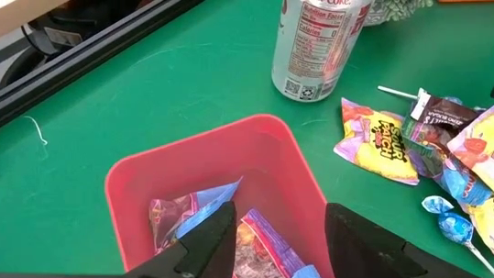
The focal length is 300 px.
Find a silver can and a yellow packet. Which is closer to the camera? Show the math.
Silver can: pixel (321, 21), depth ~ 20.7 cm
Yellow packet: pixel (370, 148), depth ~ 26.1 cm
Depths: 20.7 < 26.1
Answer: silver can
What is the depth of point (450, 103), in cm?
27.1
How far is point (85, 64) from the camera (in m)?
0.304
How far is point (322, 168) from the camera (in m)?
0.270
